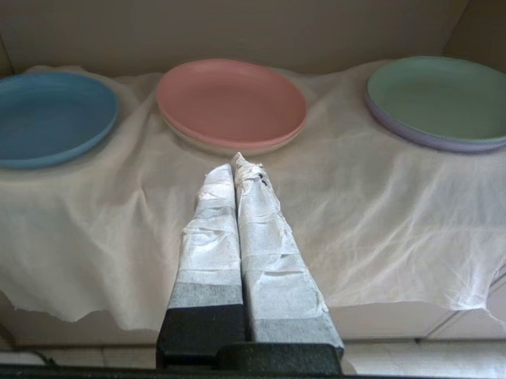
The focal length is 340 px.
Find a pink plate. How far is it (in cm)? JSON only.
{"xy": [232, 101], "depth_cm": 46.3}
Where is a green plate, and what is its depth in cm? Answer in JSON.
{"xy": [449, 98], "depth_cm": 47.6}
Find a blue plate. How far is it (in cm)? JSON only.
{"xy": [31, 117], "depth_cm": 43.8}
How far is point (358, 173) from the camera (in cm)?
40.2
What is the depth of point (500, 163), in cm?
40.5
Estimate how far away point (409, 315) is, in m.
0.64
